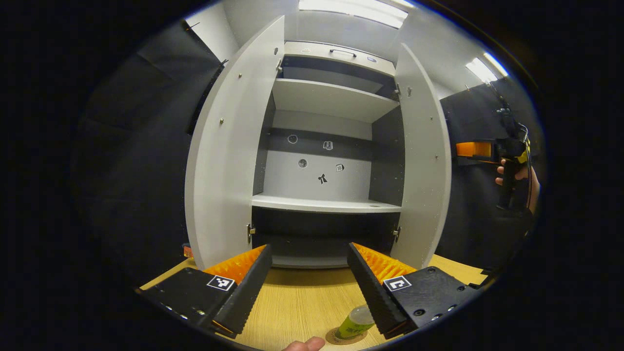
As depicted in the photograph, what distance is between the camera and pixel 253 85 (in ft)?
0.803

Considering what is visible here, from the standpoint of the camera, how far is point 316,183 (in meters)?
0.659

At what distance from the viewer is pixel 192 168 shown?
0.428ft

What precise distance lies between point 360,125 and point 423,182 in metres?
0.456

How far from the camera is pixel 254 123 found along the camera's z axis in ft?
1.049

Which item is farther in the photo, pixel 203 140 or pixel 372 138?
pixel 372 138

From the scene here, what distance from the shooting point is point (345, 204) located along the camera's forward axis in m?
0.494

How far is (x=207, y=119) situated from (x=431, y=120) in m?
0.483

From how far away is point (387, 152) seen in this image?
1.818 ft

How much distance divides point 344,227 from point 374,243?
163 mm

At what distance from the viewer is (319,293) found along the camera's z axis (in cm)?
35.2

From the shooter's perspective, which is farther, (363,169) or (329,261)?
(363,169)

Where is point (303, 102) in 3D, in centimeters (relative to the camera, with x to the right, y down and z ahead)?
(-3.3, -34.5, 55.8)

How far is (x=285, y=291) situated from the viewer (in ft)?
1.139

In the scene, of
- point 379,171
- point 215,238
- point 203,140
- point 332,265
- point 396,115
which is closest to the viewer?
point 203,140

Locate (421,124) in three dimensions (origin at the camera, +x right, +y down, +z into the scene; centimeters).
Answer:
(32.0, -17.6, 34.6)

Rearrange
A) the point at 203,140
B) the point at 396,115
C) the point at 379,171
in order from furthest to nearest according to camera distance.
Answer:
the point at 379,171 → the point at 396,115 → the point at 203,140

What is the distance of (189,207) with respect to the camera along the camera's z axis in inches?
5.11

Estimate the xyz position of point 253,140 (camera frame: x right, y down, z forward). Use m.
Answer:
(-0.135, -0.100, 0.338)

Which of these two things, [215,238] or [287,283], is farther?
[287,283]

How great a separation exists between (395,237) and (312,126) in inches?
23.47

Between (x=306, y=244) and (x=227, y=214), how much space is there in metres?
0.380

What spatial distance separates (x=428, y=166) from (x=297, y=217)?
0.522 metres
